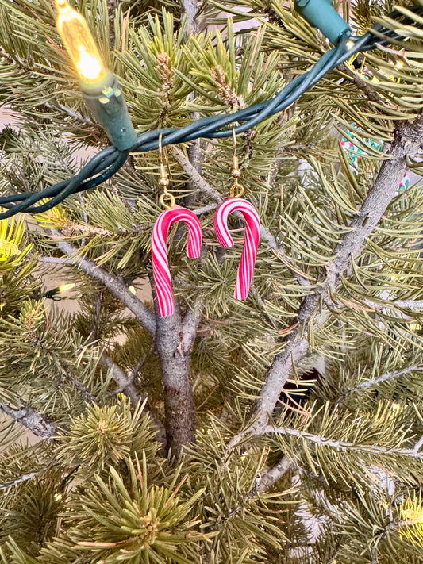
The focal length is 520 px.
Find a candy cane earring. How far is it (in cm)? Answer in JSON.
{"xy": [161, 242], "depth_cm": 17.1}
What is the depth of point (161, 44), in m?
0.146
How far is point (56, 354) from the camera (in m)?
0.253
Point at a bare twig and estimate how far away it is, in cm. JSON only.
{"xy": [220, 200], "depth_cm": 20.0}
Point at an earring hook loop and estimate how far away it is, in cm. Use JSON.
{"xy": [164, 180], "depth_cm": 15.6}
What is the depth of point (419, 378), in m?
0.281
